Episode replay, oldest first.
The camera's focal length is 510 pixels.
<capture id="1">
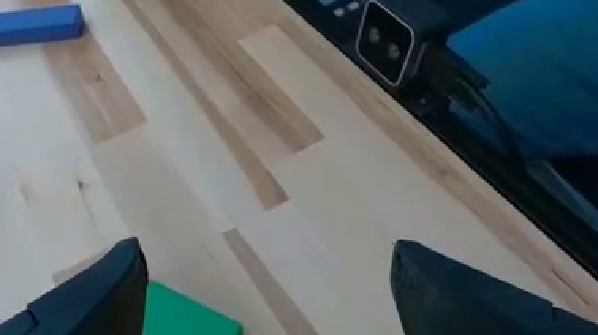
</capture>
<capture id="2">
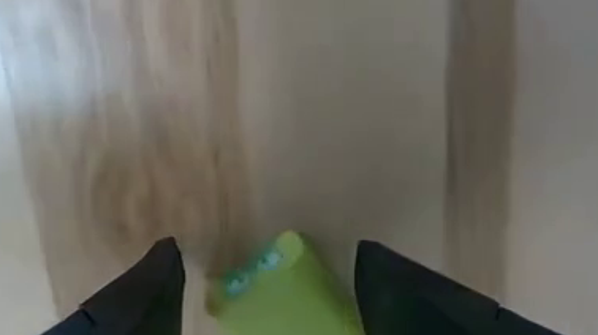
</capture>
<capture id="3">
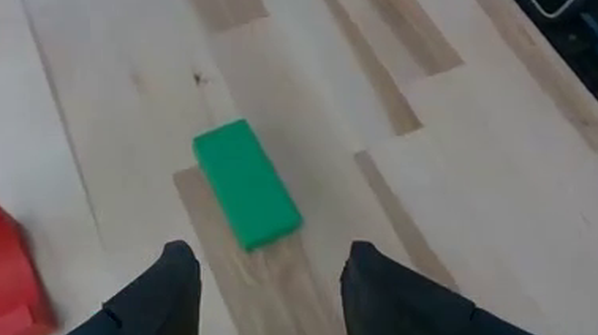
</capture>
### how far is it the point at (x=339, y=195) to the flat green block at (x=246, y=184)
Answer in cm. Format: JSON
{"answer_cm": 4.9}

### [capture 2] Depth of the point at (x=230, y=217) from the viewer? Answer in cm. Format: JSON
{"answer_cm": 10.8}

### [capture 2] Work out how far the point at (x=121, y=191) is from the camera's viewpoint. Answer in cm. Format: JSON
{"answer_cm": 10.1}

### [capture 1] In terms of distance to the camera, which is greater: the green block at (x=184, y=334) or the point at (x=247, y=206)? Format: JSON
{"answer": "point at (x=247, y=206)"}

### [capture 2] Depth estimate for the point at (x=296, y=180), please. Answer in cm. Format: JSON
{"answer_cm": 11.0}

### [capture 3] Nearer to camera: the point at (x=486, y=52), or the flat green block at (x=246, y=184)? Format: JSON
{"answer": "flat green block at (x=246, y=184)"}

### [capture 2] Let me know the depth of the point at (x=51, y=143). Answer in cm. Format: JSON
{"answer_cm": 9.5}

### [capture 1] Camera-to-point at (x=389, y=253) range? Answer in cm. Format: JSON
{"answer_cm": 27.0}

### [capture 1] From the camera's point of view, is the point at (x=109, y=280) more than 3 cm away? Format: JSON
{"answer": true}

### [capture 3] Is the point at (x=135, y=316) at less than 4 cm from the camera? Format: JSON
{"answer": false}

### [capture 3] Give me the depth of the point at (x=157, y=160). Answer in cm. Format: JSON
{"answer_cm": 25.5}

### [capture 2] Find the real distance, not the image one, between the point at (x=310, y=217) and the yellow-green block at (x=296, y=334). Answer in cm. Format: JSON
{"answer_cm": 2.5}

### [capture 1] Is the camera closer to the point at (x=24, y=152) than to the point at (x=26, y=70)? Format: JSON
{"answer": true}

